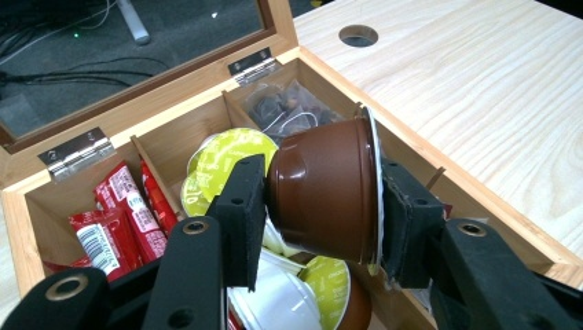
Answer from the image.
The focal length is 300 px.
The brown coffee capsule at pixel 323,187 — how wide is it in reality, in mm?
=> 31
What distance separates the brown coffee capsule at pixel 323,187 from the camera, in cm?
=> 8.4
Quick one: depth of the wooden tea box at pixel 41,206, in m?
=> 0.186
